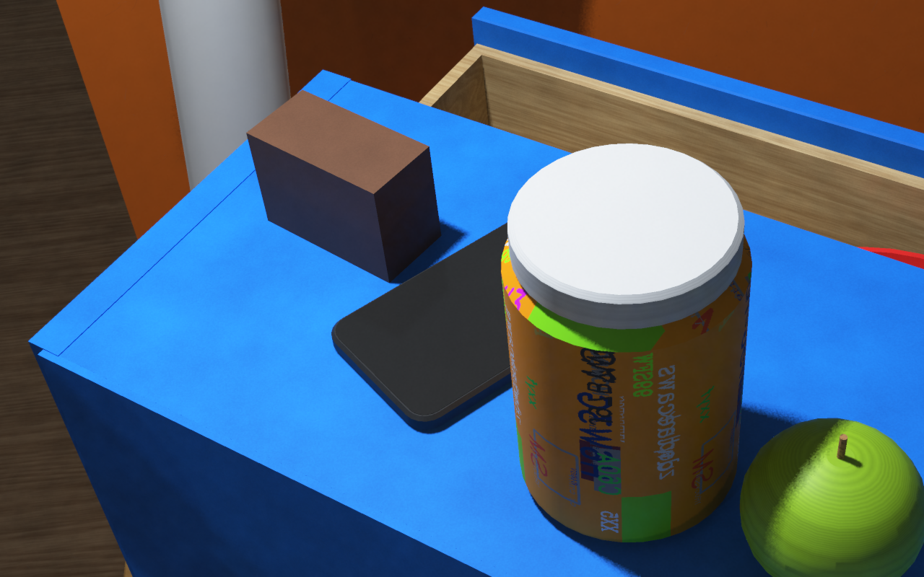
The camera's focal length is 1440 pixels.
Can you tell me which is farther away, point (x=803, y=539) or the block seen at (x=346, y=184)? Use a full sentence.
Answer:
Between point (x=803, y=539) and the block seen at (x=346, y=184), the greater distance from the camera belongs to the block seen at (x=346, y=184).
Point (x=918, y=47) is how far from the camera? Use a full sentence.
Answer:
The image puts point (x=918, y=47) at a depth of 1406mm.
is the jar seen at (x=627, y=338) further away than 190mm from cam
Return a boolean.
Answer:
True
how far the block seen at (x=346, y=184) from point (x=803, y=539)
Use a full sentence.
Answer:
The distance from the block seen at (x=346, y=184) to point (x=803, y=539) is 242mm.
